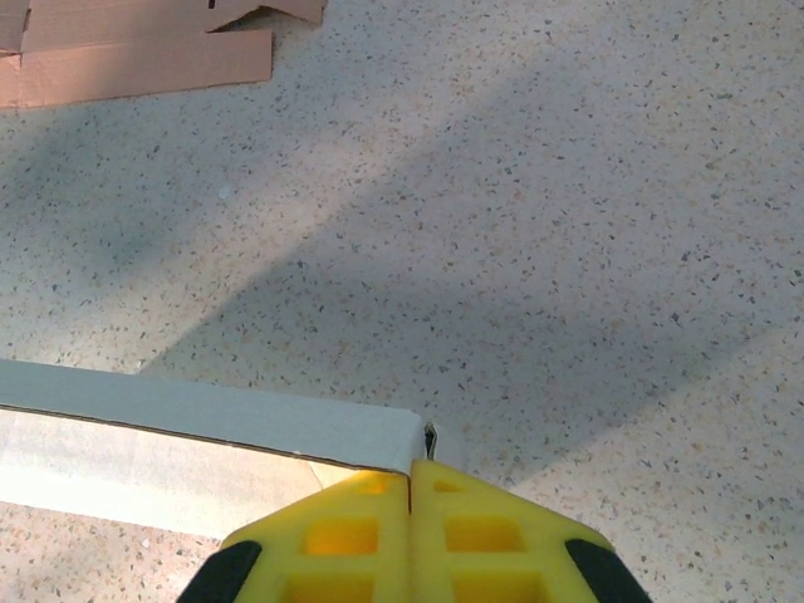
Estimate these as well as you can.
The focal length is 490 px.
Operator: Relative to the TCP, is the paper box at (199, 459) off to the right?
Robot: nope
